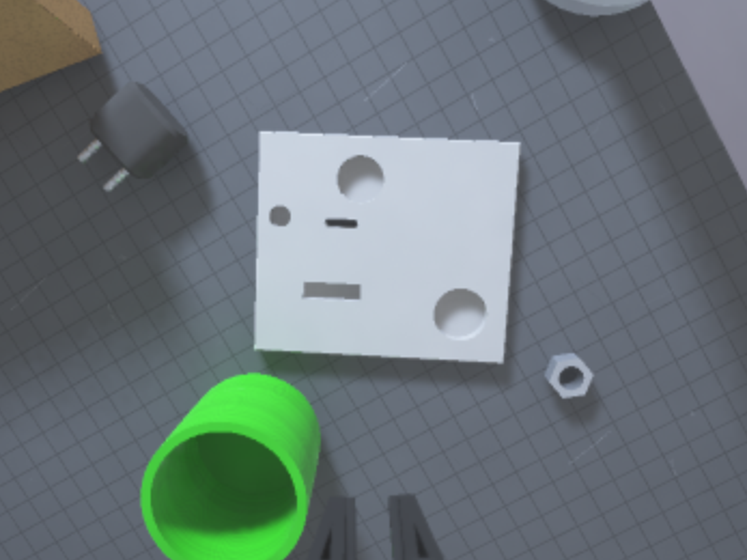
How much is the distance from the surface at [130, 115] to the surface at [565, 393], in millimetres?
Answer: 252
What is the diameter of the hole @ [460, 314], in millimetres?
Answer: 27
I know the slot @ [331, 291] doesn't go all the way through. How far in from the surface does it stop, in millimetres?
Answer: 6
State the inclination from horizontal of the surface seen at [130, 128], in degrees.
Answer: 0
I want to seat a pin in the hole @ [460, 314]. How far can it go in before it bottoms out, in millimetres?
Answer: 7
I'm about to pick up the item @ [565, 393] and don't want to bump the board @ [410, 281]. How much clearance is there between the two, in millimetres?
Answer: 25
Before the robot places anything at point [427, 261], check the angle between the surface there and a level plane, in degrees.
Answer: 0
